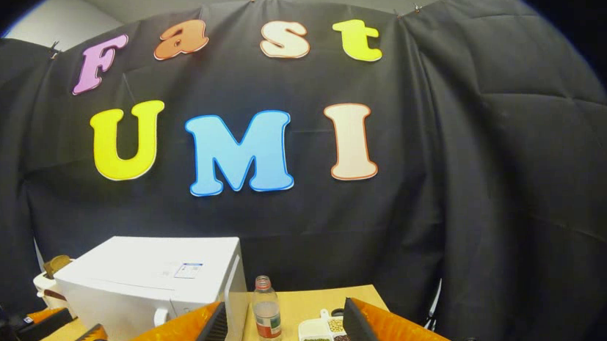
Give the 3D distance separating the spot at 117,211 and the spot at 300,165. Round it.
~71 cm

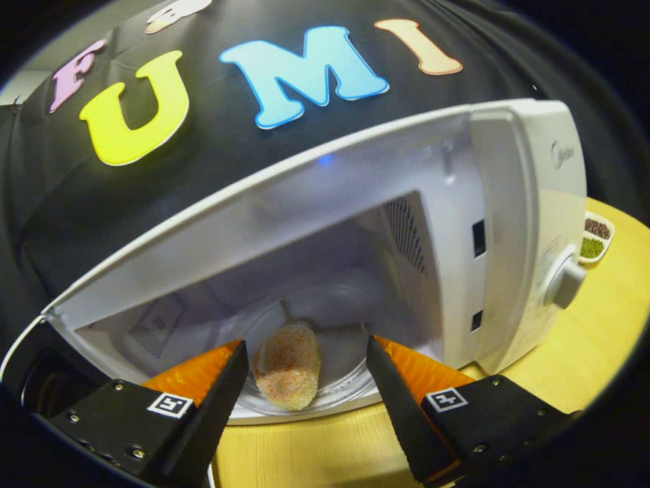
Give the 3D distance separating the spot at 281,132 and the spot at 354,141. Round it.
~45 cm

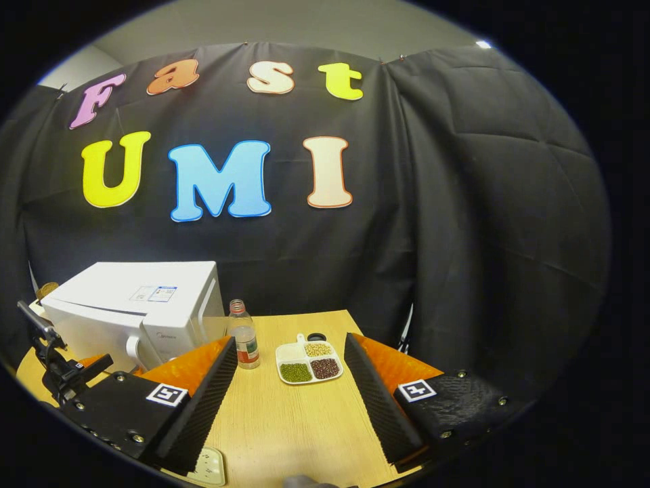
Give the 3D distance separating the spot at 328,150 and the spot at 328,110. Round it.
~21 cm

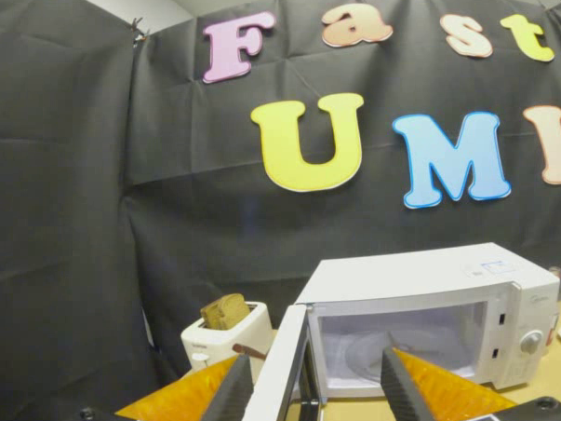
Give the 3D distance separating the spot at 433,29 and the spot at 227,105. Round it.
~82 cm

